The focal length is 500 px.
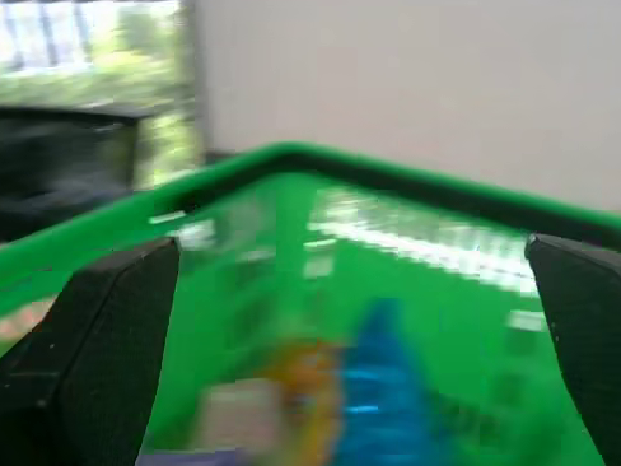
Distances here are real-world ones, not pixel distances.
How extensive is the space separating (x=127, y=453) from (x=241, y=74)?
2.564ft

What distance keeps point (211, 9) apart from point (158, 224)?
65.5 cm

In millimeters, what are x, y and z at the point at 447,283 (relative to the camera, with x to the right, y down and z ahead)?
(75, 27, 273)

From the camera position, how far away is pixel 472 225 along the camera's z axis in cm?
25.5

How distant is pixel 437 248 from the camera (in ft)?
0.897

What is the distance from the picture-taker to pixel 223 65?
80.9cm

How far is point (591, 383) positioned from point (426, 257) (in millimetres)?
201

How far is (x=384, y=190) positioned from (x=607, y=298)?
207 mm

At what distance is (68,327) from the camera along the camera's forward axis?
6.7 cm

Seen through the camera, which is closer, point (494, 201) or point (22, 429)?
point (22, 429)

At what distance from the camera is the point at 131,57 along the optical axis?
2.733ft

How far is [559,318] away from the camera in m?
0.088

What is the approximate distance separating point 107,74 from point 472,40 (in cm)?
59.0

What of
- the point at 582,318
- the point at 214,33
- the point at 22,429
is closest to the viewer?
the point at 22,429

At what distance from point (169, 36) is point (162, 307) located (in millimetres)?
837

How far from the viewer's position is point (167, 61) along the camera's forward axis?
2.757 ft

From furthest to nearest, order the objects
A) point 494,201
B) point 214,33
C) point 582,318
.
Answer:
point 214,33, point 494,201, point 582,318

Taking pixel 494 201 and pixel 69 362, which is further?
pixel 494 201

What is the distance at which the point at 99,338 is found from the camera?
0.224 ft

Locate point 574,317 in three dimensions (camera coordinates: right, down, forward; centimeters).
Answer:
(4.4, 1.4, 8.3)

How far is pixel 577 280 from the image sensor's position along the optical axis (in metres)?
0.083

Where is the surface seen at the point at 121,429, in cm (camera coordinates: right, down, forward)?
(-2.8, 2.9, 7.4)
